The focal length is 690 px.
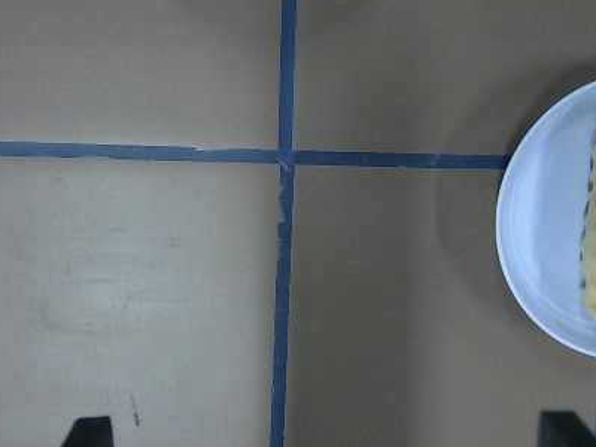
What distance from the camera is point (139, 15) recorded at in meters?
0.459

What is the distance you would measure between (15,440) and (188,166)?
9.44 inches

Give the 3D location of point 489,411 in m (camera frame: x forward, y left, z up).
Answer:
(0.528, -0.141, -0.139)

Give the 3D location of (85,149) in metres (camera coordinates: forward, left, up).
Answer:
(0.473, 0.148, 0.051)

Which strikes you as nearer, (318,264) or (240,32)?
(240,32)

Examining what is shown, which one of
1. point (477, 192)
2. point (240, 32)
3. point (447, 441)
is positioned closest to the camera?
point (240, 32)

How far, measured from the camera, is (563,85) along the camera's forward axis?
1.595ft

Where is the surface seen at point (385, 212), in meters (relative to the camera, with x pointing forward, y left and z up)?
(0.495, -0.062, 0.008)

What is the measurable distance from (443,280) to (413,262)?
2.6cm

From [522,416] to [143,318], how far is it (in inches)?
11.38

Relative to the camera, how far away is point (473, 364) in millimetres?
520

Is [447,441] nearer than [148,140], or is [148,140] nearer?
[148,140]

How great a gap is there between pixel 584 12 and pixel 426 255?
0.202m

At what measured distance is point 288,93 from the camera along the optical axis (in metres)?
0.475

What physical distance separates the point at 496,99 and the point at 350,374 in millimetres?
224

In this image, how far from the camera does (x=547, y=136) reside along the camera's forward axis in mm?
485

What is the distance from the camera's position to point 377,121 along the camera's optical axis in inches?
18.99

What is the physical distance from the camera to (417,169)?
0.490 metres

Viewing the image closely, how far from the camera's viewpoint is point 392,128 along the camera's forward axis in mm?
484

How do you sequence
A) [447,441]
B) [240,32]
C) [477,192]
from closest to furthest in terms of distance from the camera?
[240,32] → [477,192] → [447,441]

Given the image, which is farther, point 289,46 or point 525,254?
point 525,254

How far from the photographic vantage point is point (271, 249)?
495 millimetres

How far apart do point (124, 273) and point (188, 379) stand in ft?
0.298
